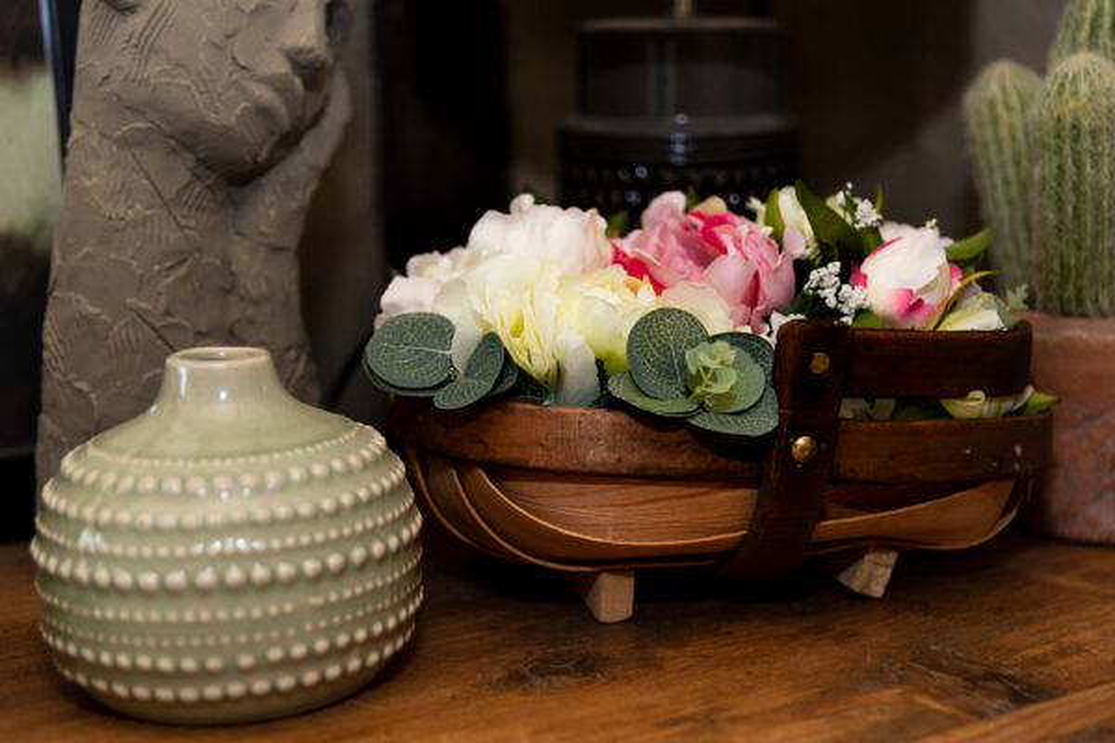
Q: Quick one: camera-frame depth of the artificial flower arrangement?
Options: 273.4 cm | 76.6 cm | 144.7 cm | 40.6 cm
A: 76.6 cm
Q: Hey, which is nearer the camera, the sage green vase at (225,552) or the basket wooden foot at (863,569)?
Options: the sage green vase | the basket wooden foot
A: the sage green vase
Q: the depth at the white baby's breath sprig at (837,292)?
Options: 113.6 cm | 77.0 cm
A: 77.0 cm
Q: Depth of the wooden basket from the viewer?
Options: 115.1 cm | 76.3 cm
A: 76.3 cm
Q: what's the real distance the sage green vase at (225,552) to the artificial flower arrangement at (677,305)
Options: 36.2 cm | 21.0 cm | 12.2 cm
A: 21.0 cm
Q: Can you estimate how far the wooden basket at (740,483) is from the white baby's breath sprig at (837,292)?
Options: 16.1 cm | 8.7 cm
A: 8.7 cm
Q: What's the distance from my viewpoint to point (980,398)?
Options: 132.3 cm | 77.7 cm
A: 77.7 cm
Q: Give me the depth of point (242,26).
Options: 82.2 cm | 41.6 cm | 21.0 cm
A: 82.2 cm
